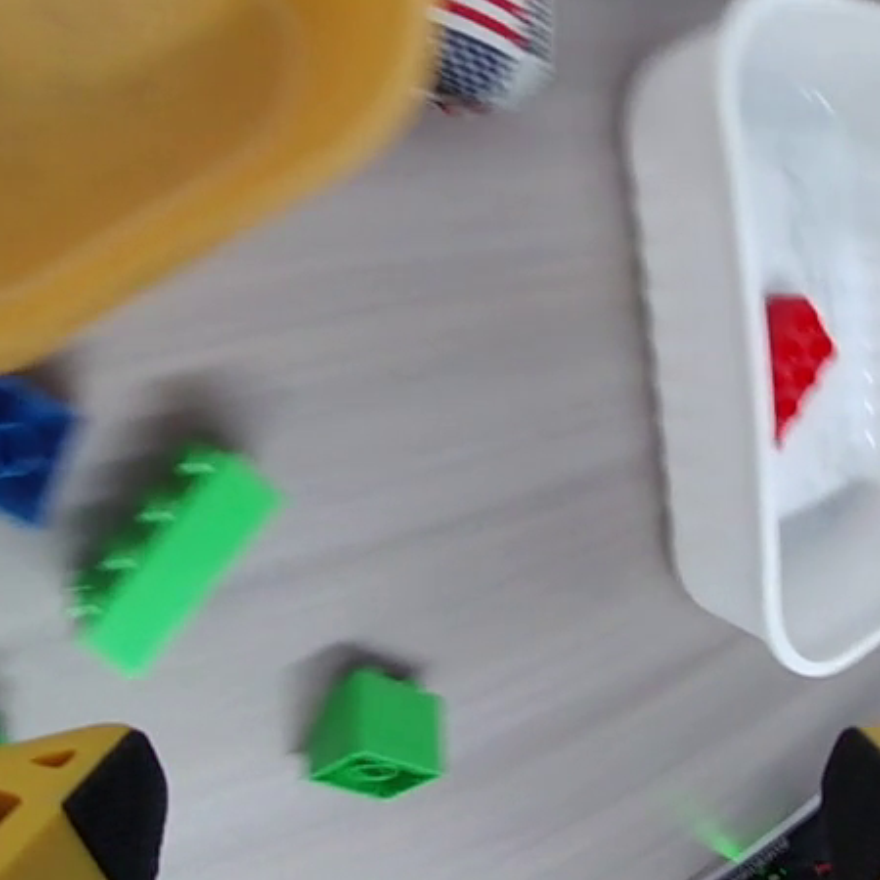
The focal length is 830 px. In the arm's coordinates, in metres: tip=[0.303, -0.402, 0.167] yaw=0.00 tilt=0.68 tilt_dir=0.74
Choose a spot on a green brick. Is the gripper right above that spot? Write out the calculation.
Green brick: at (173, 556)
Spot straight below the gripper: (218, 580)
Offset right in the picture: about -0.011 m
Offset up in the picture: about 0.007 m
Picture right, in the arm's axes = (cos(yaw), sin(yaw)) = (cos(0.00), sin(0.00)) = (1.000, 0.000)
Picture up, in the arm's axes = (-sin(yaw), cos(yaw)) = (0.000, 1.000)
Move = offset right * picture right + offset up * picture up = -0.011 * (1.000, 0.000) + 0.007 * (0.000, 1.000) = (-0.011, 0.007) m
Goal = tip + move = (0.303, -0.402) + (-0.011, 0.007) = (0.292, -0.395) m
Distance to move = sqrt((-0.011)^2 + 0.007^2) = 0.013 m
Lined up (within 0.02 m)? 0.013 < 0.02, so yes
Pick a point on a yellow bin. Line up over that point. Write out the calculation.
Yellow bin: at (53, 75)
Spot straight below the gripper: (218, 580)
Offset right in the picture: about -0.044 m
Offset up in the picture: about 0.133 m
Picture right, in the arm's axes = (cos(yaw), sin(yaw)) = (cos(0.00), sin(0.00)) = (1.000, 0.000)
Picture up, in the arm's axes = (-sin(yaw), cos(yaw)) = (0.000, 1.000)
Move = offset right * picture right + offset up * picture up = -0.044 * (1.000, 0.000) + 0.133 * (0.000, 1.000) = (-0.044, 0.133) m
Goal = tip + move = (0.303, -0.402) + (-0.044, 0.133) = (0.259, -0.269) m
Distance to move = sqrt((-0.044)^2 + 0.133^2) = 0.140 m
Lined up to begin with (within 0.02 m)? 0.140 >= 0.02, so no
